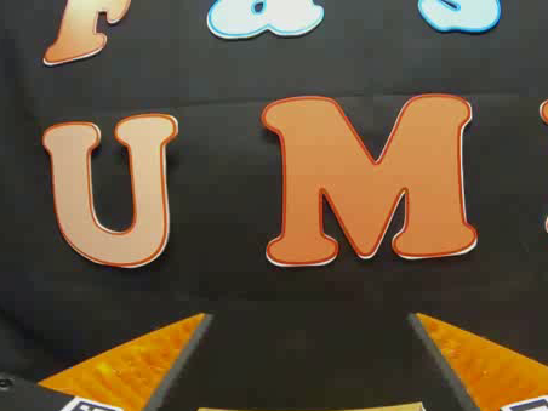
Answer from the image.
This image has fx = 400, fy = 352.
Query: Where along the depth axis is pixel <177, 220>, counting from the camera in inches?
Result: ~27.7 inches.
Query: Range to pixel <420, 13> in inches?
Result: ~25.0 inches.
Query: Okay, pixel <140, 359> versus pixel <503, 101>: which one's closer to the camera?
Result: Pixel <140, 359>.
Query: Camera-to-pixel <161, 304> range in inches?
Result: ~28.6 inches.
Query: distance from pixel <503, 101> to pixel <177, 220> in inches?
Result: ~26.5 inches.
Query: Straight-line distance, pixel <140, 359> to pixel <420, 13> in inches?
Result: ~30.7 inches.
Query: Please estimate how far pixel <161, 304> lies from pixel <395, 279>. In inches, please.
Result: ~17.7 inches.
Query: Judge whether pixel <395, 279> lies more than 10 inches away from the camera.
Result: Yes.
